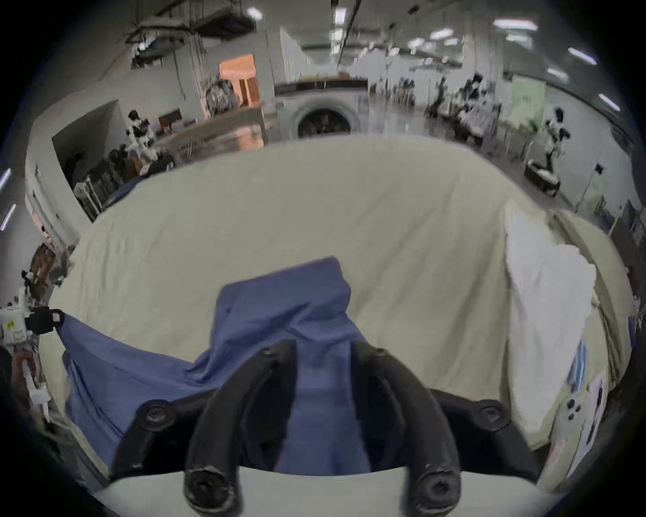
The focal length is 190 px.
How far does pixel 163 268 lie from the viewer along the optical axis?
274mm

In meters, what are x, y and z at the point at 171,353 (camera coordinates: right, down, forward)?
(-0.203, 0.127, 0.182)

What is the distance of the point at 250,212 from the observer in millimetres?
340

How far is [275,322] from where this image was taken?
160mm

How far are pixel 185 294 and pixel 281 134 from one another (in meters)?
1.213

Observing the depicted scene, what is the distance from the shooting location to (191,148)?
3429 millimetres

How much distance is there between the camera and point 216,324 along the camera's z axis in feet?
0.667

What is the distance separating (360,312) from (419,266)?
0.103m

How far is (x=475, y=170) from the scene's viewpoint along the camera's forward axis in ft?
1.389

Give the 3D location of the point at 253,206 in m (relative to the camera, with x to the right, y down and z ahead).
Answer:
(-0.137, -0.102, 0.352)

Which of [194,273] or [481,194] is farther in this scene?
[481,194]

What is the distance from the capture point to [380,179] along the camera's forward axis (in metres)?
0.379

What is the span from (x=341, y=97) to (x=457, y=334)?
4.148 ft

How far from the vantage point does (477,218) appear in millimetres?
281

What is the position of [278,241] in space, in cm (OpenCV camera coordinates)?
(-6.8, -2.7, 28.5)

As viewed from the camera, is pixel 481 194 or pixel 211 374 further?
pixel 481 194

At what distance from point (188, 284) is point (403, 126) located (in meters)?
4.755

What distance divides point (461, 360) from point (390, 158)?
0.495m

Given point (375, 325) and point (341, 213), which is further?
point (341, 213)

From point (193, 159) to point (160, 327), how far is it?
4535 millimetres

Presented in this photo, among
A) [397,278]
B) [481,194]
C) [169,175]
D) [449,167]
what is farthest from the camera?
[169,175]

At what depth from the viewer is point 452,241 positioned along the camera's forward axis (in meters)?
0.254

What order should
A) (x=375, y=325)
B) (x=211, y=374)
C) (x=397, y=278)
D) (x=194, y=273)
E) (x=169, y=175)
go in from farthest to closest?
(x=169, y=175) > (x=194, y=273) > (x=397, y=278) > (x=375, y=325) > (x=211, y=374)
